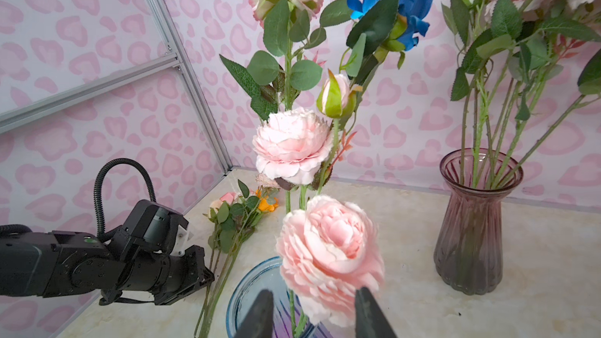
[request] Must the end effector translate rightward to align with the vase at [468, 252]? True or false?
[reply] true
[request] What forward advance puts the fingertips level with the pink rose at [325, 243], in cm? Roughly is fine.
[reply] around 5 cm
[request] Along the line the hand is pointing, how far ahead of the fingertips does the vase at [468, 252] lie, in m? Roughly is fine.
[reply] around 0.22 m
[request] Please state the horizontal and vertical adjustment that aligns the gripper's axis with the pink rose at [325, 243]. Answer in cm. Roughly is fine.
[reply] 1 cm to the right; 3 cm down
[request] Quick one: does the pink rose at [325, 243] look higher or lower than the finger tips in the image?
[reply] higher
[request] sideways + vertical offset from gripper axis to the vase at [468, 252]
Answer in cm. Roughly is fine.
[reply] 24 cm to the right; 21 cm down
